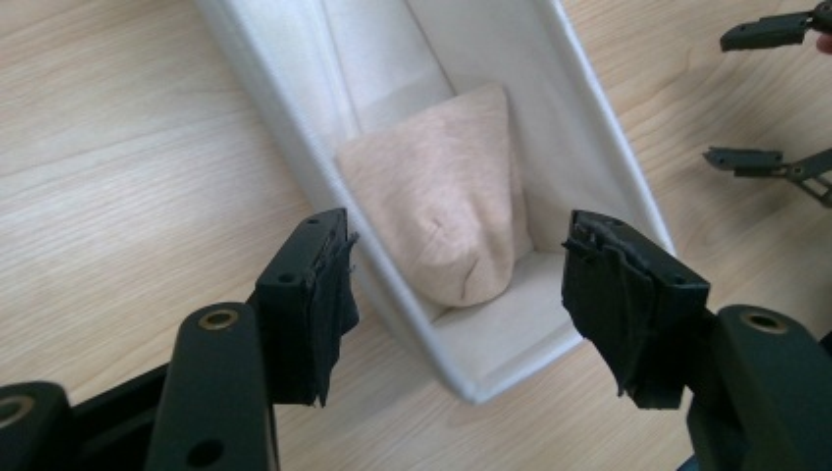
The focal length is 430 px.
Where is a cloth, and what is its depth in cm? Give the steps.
Location: (442, 197)
Edges: (415, 115), (489, 299)
Apparent size = sqrt((489 - 415)**2 + (299 - 115)**2) = 198 px
Actual size ~ 9.6 cm
Distance from the camera = focal length * actual size / apparent size = 430 * 9.6 / 198 = 20.8 cm
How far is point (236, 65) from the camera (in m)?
0.204
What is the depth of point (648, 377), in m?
0.078
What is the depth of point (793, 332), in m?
0.065
